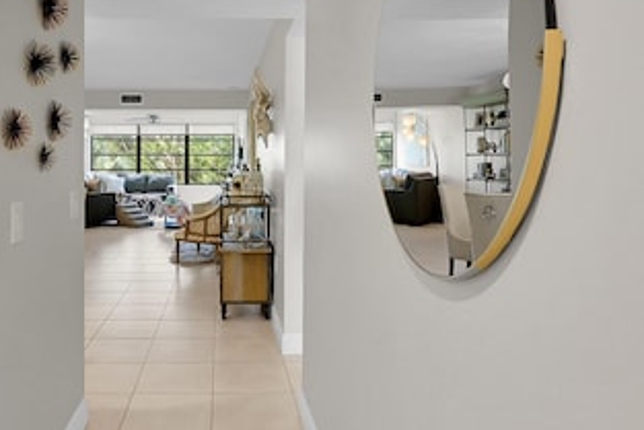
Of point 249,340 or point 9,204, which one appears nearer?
point 9,204

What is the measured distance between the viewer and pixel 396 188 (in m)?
1.57

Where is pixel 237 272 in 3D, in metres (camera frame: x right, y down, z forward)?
(-0.70, 0.46, 4.89)

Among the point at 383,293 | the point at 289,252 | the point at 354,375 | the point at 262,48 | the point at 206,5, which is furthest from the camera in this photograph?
the point at 262,48

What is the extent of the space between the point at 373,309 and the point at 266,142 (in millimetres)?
4036

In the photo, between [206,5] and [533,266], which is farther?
[206,5]

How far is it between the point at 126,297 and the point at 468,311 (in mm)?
4916

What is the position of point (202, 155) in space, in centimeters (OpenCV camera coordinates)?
(-277, -138, 1362)

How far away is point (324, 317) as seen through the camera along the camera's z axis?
100 inches

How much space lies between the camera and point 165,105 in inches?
340

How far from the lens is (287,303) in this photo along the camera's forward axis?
414cm

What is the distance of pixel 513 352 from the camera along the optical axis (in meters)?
1.00

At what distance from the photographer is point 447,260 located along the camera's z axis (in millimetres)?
1230

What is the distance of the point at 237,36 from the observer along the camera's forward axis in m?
5.05

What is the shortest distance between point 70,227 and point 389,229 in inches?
64.9

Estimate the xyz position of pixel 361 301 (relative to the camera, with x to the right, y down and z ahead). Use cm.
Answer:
(11, 26, 194)

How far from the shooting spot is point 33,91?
2043mm

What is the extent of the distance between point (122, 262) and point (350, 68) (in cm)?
616

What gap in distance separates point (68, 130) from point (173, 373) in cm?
178

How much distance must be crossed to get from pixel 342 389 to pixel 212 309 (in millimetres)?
3205

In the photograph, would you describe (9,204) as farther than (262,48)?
No

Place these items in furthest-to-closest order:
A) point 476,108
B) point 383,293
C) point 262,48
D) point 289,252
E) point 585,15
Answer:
point 262,48, point 289,252, point 383,293, point 476,108, point 585,15

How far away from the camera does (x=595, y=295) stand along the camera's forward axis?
793 millimetres
